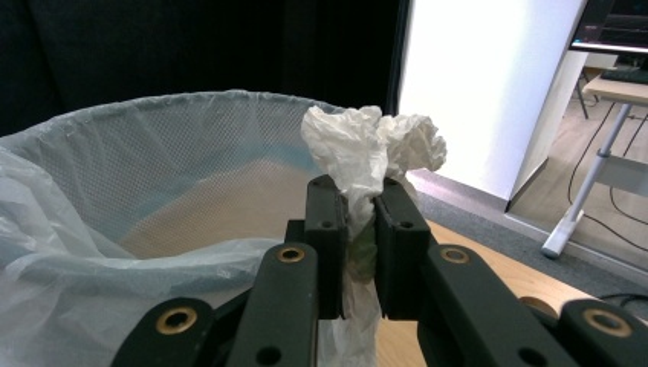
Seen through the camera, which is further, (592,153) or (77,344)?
(592,153)

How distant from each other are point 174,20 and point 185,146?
1052mm

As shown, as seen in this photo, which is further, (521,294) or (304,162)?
(521,294)

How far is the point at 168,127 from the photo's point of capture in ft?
0.964

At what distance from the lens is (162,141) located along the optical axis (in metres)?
0.294

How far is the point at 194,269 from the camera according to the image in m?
0.116

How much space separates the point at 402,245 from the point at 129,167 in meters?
0.273

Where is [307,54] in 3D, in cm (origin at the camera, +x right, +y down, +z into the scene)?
(-7.1, -58.9, 151.8)

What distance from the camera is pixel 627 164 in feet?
4.655

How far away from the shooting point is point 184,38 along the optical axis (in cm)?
118.2

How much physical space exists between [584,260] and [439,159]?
71.14 inches

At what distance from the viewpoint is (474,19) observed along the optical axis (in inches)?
58.81

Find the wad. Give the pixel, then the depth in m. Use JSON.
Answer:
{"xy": [373, 153], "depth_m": 0.103}

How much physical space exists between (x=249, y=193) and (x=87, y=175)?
0.139m

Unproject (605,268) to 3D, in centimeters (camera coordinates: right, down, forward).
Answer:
(123.8, 37.4, 144.5)

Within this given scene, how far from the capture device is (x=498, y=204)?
1.758 metres

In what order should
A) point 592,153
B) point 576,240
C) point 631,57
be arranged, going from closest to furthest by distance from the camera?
point 631,57
point 576,240
point 592,153

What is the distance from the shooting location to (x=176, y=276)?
114 millimetres
